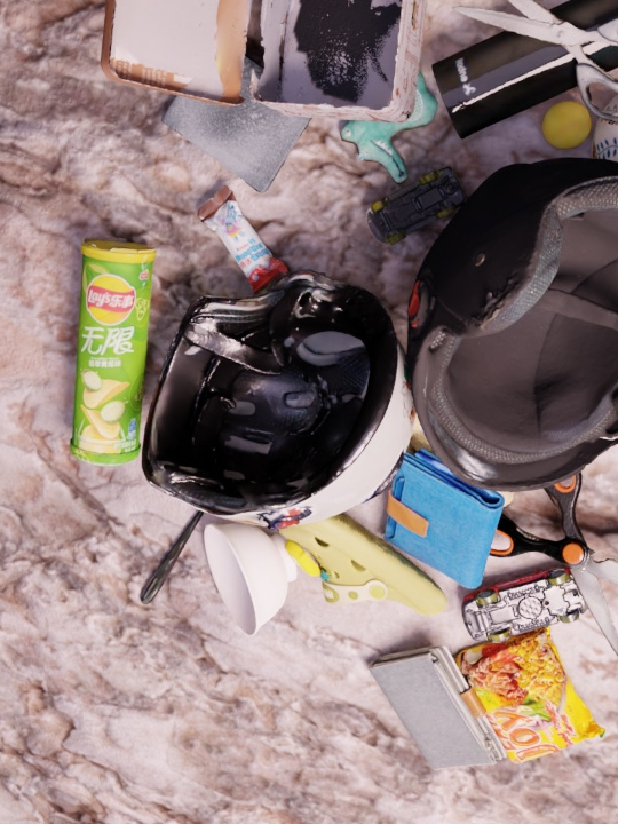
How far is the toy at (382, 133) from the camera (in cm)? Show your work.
Opposite edges: (357, 158), (437, 107)
Physical size: about 8.4 cm
Apparent size = sqrt((437 - 357)^2 + (158 - 107)^2) = 95 px
Focal length: about 1050 px
Distance = focal length * physical size / apparent size = 1050 * 8.4 / 95 = 92.8 cm
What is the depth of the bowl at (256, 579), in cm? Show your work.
Opposite edges: (248, 525), (249, 635)
Physical size: about 10.9 cm
Apparent size = sqrt((249 - 248)^2 + (635 - 525)^2) = 110 px
Distance = focal length * physical size / apparent size = 1050 * 10.9 / 110 = 104.0 cm
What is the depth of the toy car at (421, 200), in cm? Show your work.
Opposite edges: (369, 228), (460, 183)
Physical size: about 9.1 cm
Apparent size = sqrt((460 - 369)^2 + (228 - 183)^2) = 102 px
Distance = focal length * physical size / apparent size = 1050 * 9.1 / 102 = 93.7 cm
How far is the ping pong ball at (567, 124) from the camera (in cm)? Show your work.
Opposite edges: (541, 124), (592, 124)
Physical size: about 4.4 cm
Apparent size = 592 - 541 = 51 px
Distance = focal length * physical size / apparent size = 1050 * 4.4 / 51 = 90.6 cm
